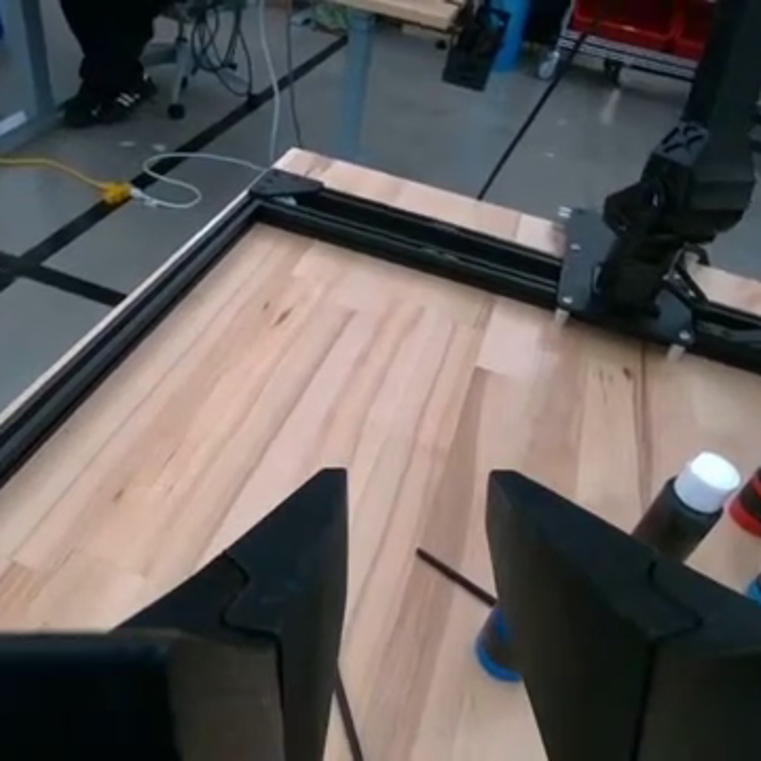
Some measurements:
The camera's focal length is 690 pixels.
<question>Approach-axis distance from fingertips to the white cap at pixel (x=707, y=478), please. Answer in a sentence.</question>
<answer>Along the gripper's pointing direction, the white cap at pixel (x=707, y=478) lies ahead of the fingertips by 0.234 m.</answer>
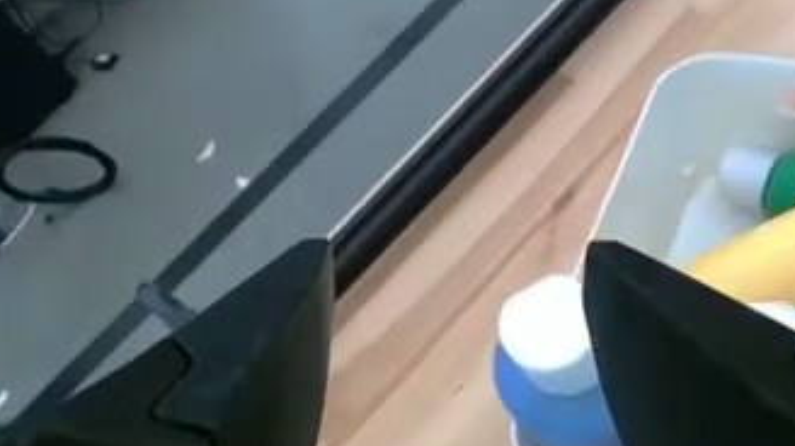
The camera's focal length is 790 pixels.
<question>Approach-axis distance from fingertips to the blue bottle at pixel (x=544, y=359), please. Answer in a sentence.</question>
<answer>Along the gripper's pointing direction, the blue bottle at pixel (x=544, y=359) lies ahead of the fingertips by 0.075 m.</answer>
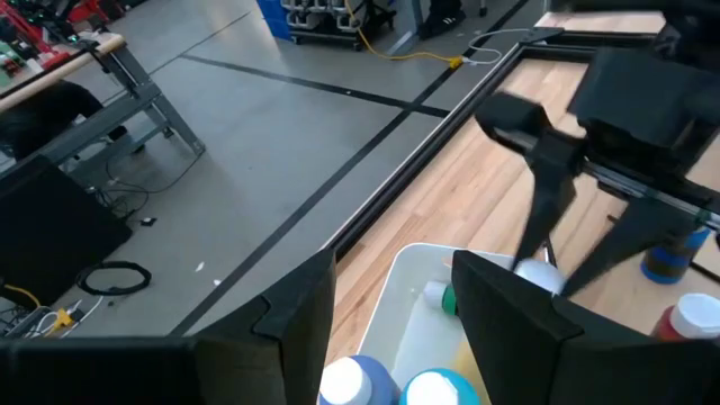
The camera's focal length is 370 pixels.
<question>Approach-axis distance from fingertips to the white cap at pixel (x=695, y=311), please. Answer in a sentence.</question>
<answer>Along the gripper's pointing direction, the white cap at pixel (x=695, y=311) lies ahead of the fingertips by 0.109 m.</answer>
